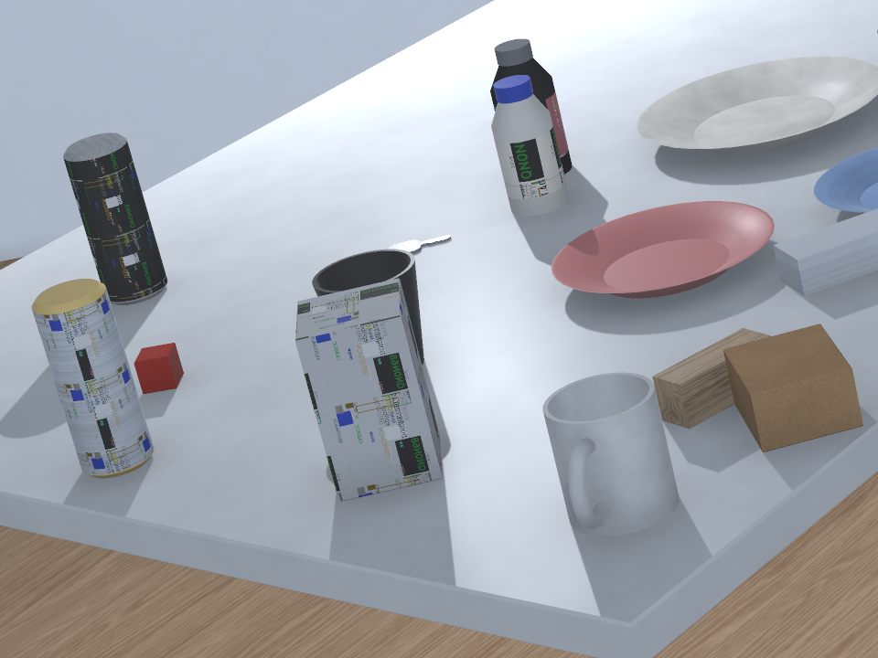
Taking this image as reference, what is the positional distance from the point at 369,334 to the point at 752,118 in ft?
2.138

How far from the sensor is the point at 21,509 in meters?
1.970

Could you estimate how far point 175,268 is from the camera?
7.664 feet

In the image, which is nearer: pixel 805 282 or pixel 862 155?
pixel 805 282

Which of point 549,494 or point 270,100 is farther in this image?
point 270,100

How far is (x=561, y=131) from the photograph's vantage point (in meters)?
2.319

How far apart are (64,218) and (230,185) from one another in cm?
299.2

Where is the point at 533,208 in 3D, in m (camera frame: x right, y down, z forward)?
(0.076, -0.097, 2.248)

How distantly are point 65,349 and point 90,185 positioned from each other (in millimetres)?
345

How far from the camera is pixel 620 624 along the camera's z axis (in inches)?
62.76

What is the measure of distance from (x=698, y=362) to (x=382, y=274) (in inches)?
11.88

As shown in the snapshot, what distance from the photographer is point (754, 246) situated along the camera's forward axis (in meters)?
2.036

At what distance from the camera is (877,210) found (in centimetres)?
201.0

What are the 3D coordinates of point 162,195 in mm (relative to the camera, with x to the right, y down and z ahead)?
(-251, -122, 2529)

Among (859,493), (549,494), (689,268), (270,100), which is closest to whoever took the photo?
(549,494)

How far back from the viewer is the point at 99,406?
1.933 m

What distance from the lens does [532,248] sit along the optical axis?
7.163 feet
